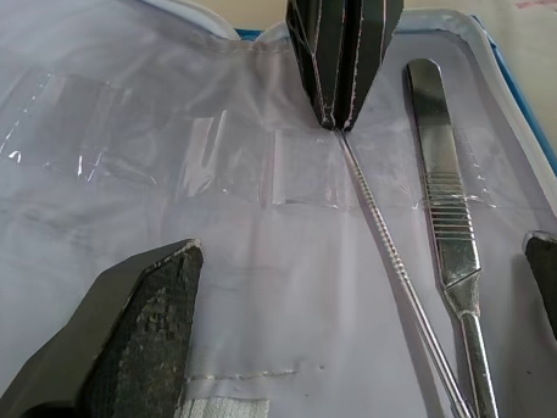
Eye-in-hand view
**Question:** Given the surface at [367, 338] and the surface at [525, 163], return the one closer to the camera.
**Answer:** the surface at [367, 338]

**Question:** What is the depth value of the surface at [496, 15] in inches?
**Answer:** ~7.1 in

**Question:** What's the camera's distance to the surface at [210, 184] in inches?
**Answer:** ~4.7 in

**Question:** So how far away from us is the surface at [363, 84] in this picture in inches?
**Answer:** ~4.8 in

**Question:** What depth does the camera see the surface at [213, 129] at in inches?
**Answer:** ~5.3 in

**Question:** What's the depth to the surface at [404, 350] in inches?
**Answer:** ~3.5 in

